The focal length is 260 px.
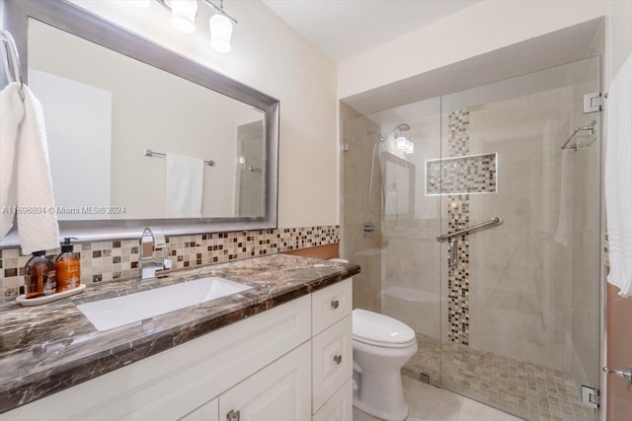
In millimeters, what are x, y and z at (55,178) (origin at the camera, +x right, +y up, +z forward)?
(-847, 103, 839)

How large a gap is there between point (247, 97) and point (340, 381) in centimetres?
146

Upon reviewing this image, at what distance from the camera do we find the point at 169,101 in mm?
1125

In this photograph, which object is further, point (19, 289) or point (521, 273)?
point (521, 273)

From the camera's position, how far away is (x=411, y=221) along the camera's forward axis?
2355 millimetres

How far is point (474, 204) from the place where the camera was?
7.16 ft

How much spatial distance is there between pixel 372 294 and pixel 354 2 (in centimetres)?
221

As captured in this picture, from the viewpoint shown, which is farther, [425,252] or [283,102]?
[425,252]

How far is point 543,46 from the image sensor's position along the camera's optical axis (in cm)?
148

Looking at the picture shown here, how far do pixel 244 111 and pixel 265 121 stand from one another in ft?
0.47

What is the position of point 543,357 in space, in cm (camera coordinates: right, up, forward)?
(169, -109, 191)

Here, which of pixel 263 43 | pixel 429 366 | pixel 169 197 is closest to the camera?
pixel 169 197

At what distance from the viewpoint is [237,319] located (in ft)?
2.19

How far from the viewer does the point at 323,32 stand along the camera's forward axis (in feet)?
5.81

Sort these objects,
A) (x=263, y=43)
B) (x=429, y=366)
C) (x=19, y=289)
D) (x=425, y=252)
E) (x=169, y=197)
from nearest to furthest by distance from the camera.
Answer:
(x=19, y=289)
(x=169, y=197)
(x=263, y=43)
(x=429, y=366)
(x=425, y=252)

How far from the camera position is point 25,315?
639 mm

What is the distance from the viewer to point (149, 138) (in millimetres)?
1060

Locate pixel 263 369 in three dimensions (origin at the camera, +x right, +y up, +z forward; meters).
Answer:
(-0.15, -0.46, 0.75)

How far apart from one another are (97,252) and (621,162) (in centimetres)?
166

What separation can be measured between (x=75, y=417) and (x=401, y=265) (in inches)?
92.5

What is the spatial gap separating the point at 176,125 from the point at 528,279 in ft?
8.52

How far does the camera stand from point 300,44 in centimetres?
179

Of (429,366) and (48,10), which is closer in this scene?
(48,10)
